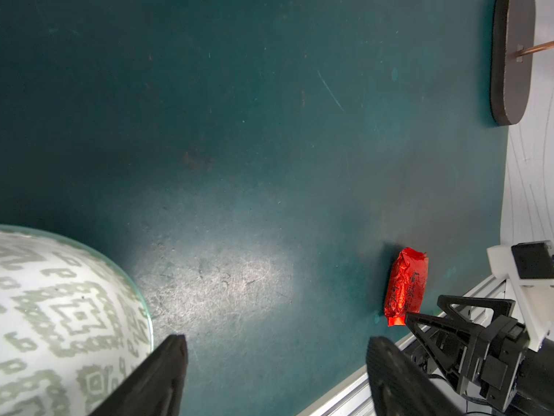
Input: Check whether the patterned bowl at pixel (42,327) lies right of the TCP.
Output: No.
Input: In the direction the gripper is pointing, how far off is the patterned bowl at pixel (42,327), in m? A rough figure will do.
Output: 0.03
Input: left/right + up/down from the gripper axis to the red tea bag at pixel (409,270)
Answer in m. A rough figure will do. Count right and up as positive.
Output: [0.16, -0.10]
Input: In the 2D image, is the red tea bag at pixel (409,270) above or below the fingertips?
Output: Above.
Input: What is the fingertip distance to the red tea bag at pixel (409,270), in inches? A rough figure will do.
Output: 10
